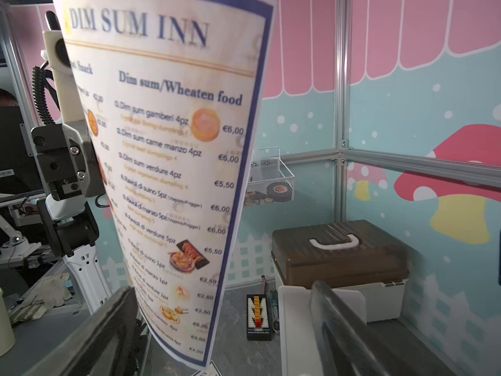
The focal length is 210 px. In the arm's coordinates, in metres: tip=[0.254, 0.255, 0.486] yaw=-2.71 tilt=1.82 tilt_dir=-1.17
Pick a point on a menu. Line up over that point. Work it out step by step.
Menu: pixel (167, 60)
Going straight down, the gripper lands at: (221, 302)
Error right in the picture ~ -0.009 m
Error up in the picture ~ -0.009 m (as if seen from straight overhead; perspective puts the point's pixel above the landing spot)
Picture right, in the arm's axes = (cos(yaw), sin(yaw)) = (cos(-2.71), sin(-2.71)) = (-0.908, -0.418)
Picture up, in the arm's axes = (-sin(yaw), cos(yaw)) = (0.418, -0.908)
Move = error right * picture right + error up * picture up = -0.009 * (-0.908, -0.418) + (-0.009) * (0.418, -0.908) = (0.004, 0.012) m
Target = tip + move = (0.254, 0.255) + (0.004, 0.012) = (0.258, 0.267) m
Length of the move = sqrt(0.004**2 + 0.012**2) = 0.013 m
Lined up already (within 0.02 m)? 0.013 < 0.02, so yes
